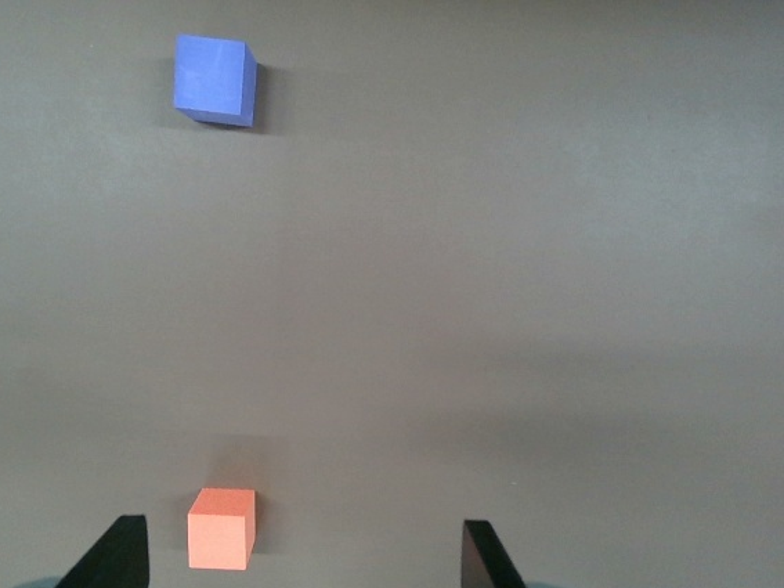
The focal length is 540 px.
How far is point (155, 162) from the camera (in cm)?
52.8
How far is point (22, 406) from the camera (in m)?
0.58
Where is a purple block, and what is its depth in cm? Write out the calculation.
Location: (215, 79)
Endpoints: (212, 123), (217, 39)
Apparent size = sqrt((217 - 212)^2 + (123 - 39)^2) = 84 px
Physical size ≈ 7.0 cm
Distance from the camera = focal length * physical size / apparent size = 540 * 7.0 / 84 = 45.0 cm
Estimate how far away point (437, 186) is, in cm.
53.3
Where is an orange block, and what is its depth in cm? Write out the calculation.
Location: (223, 529)
Endpoints: (220, 569), (223, 488)
Apparent size = sqrt((223 - 220)^2 + (569 - 488)^2) = 81 px
Physical size ≈ 8.3 cm
Distance from the camera = focal length * physical size / apparent size = 540 * 8.3 / 81 = 55.3 cm
